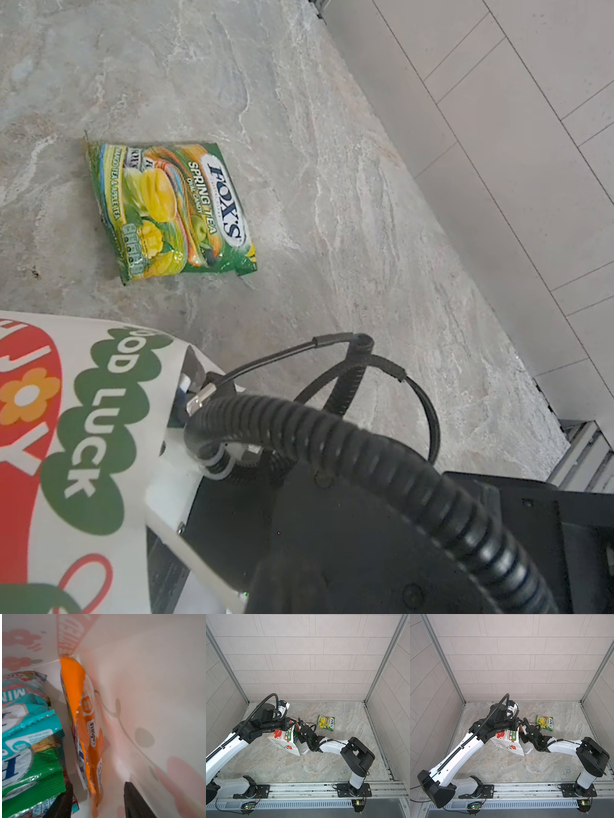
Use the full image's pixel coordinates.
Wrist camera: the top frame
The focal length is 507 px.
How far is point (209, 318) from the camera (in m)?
0.476
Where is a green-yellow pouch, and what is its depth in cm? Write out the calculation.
Location: (170, 212)
Edge pixels: (100, 212), (239, 202)
Apparent size = √((239 - 100)² + (212 - 202)²) = 139 px
Physical size ≈ 13.5 cm
Depth = focal length × physical size / apparent size = 507 × 13.5 / 139 = 49.2 cm
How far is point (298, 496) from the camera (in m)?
0.156
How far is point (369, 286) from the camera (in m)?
0.593
